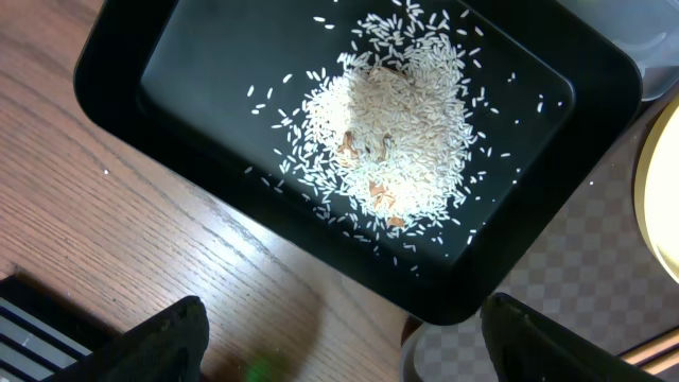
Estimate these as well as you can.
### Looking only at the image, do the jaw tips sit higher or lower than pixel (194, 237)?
lower

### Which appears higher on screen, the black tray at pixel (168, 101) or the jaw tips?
the black tray at pixel (168, 101)

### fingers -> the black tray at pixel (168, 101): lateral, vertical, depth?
0.114 meters left, 0.026 meters up, 0.157 meters forward

